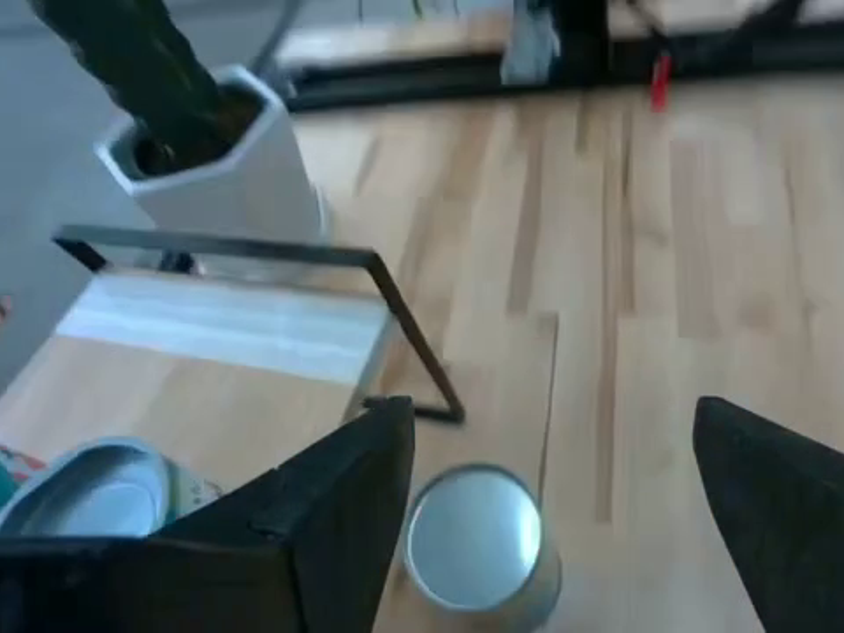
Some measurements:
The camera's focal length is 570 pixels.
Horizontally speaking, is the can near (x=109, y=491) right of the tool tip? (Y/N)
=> N
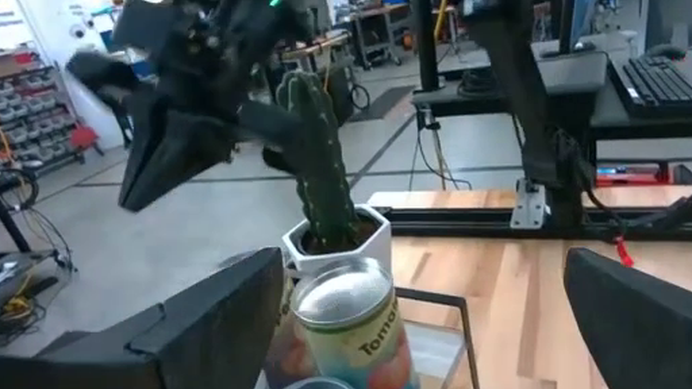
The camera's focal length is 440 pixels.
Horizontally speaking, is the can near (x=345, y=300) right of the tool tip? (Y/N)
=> N
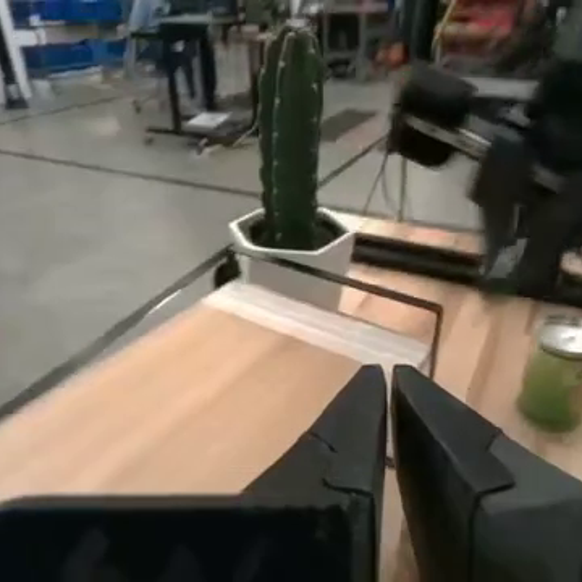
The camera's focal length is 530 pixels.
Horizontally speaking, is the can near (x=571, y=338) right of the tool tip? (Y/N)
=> Y
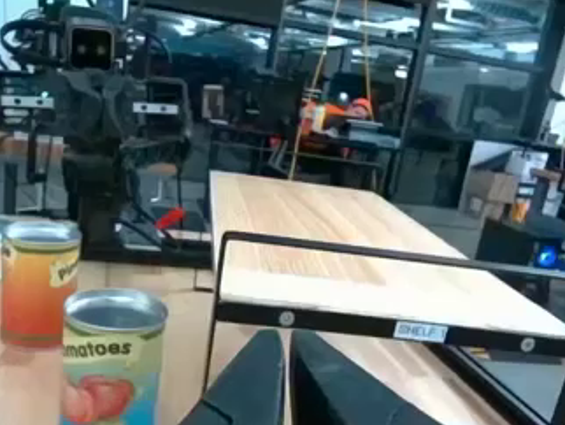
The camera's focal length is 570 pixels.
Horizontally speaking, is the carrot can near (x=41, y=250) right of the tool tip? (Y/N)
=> N
